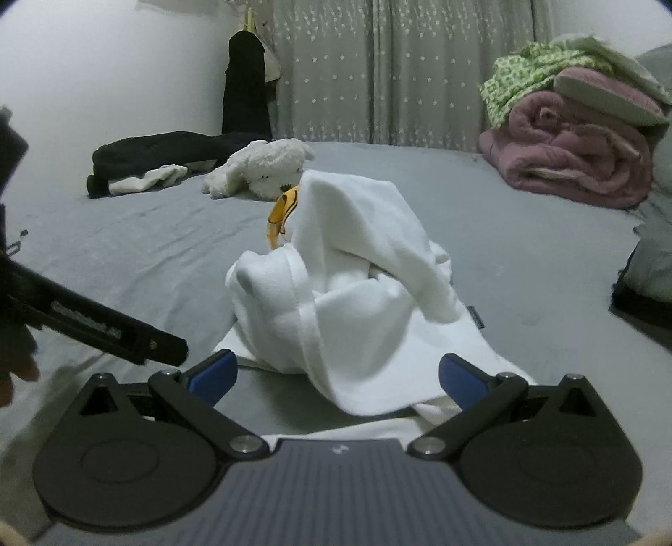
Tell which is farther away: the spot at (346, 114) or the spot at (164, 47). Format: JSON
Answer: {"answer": "spot at (346, 114)"}
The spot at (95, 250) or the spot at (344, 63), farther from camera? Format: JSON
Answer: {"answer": "spot at (344, 63)"}
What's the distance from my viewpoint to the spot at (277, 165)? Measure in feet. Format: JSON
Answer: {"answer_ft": 1.7}
